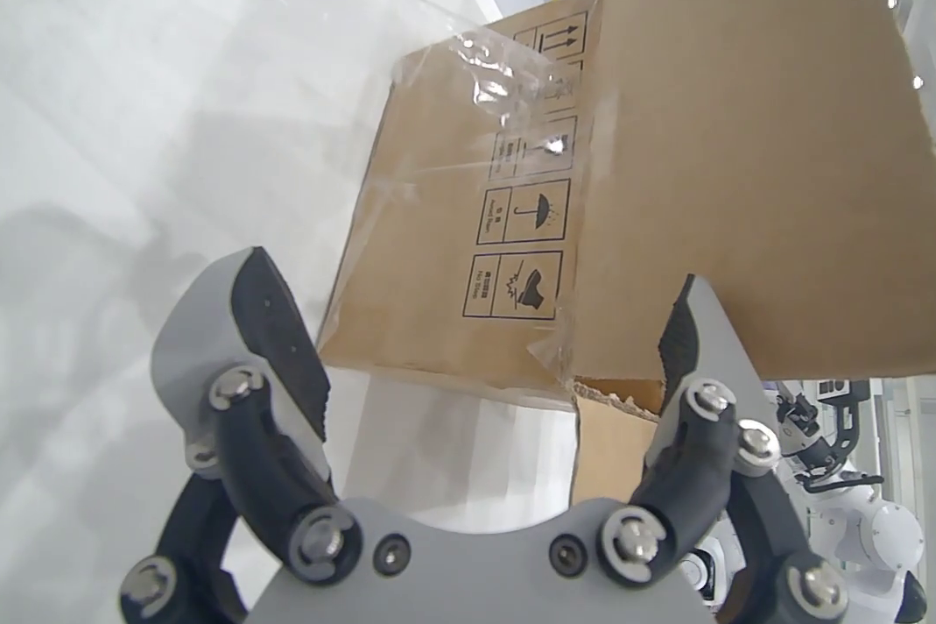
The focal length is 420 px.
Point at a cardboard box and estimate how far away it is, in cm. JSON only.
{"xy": [730, 120], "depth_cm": 13.8}
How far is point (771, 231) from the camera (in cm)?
11.7
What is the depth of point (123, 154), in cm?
17.3
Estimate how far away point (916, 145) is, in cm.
9.4
